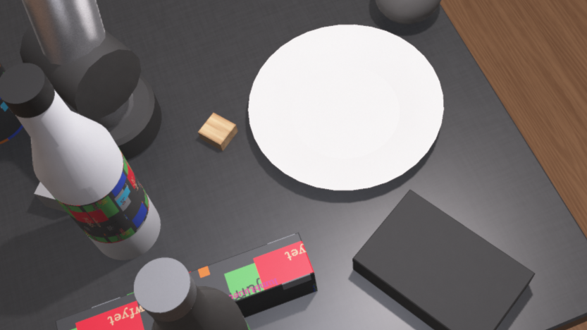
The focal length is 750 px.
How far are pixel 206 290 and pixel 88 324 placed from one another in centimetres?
16.7

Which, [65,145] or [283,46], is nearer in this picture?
[65,145]

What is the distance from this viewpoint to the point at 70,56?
1.910ft

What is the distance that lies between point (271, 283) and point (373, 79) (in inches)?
9.26

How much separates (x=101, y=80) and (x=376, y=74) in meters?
0.259

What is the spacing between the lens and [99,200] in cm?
55.0

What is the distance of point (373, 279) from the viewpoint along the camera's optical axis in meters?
0.607

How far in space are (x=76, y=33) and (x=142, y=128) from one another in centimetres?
13.0

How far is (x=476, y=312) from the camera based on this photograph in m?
0.574

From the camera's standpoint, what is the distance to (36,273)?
65.1 cm

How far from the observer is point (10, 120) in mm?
697

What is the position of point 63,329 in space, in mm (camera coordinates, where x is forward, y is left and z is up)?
(577, 178, -127)

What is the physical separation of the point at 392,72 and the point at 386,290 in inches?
8.43

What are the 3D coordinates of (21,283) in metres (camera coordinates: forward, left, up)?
(0.648, 0.236, -0.103)

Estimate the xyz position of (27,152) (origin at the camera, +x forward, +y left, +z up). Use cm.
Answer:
(71.0, 25.3, 1.2)

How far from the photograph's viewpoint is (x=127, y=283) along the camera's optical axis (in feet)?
2.098

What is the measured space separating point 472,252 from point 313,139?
0.178 meters

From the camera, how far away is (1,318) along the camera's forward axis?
63.5 cm

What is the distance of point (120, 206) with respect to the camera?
1.883ft
